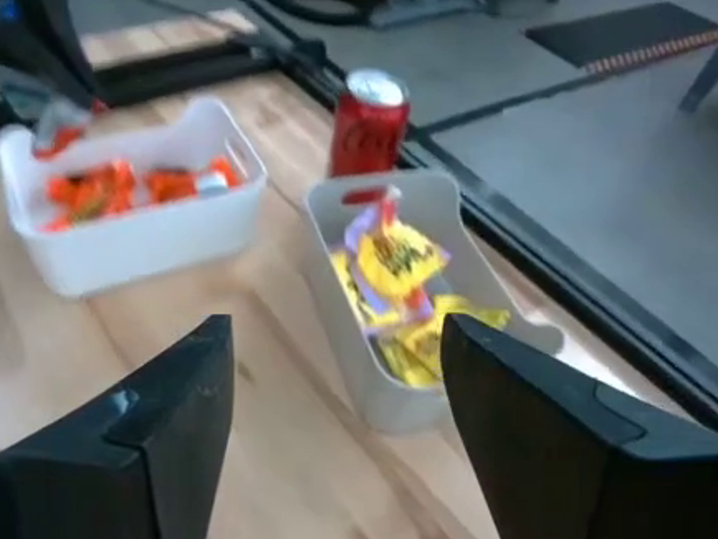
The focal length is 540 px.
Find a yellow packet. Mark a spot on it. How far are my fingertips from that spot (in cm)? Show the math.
Where the fingertips would meet: at (353, 344), depth ~ 10.9 cm
Yellow packet: at (401, 260), depth ~ 41.5 cm
Ahead = object depth - fingertip depth = 41.5 - 10.9 = 30.6 cm
Right of the fingertips ~ 6.6 cm
Down from the fingertips ~ -1.3 cm
Total distance = sqrt(ahead**2 + right**2 + down**2) = sqrt(30.6**2 + 6.6**2 + (-1.3)**2) = 31.3 cm
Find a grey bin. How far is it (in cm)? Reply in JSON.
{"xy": [401, 409], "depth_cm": 34.4}
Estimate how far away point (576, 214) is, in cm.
199.2
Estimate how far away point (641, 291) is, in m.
1.753
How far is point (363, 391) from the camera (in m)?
0.364
